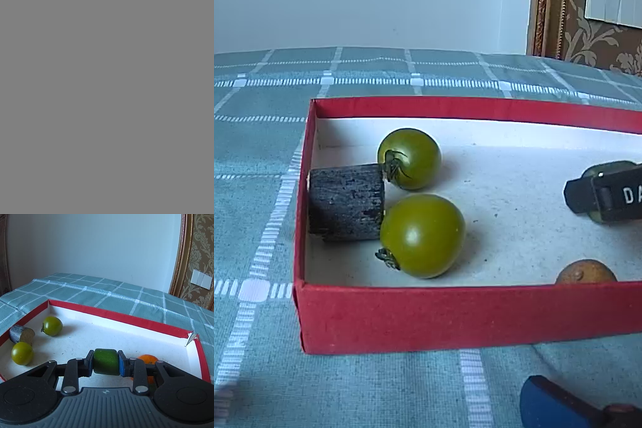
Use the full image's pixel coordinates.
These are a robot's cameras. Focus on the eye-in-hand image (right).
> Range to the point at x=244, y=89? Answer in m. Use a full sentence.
The point at x=244, y=89 lies at roughly 0.433 metres from the camera.
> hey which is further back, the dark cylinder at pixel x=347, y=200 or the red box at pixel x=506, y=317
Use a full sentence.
Comparing the dark cylinder at pixel x=347, y=200 with the red box at pixel x=506, y=317, the object at greater depth is the dark cylinder.
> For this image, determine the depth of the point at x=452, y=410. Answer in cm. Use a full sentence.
Along the camera's viewing axis, the point at x=452, y=410 is 14.9 centimetres out.
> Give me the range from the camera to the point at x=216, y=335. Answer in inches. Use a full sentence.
Along the camera's viewing axis, the point at x=216, y=335 is 6.5 inches out.
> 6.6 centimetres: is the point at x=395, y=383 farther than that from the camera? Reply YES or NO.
YES
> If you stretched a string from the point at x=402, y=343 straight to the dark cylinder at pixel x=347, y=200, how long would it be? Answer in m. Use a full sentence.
Between the point at x=402, y=343 and the dark cylinder at pixel x=347, y=200, the distance is 0.069 metres.
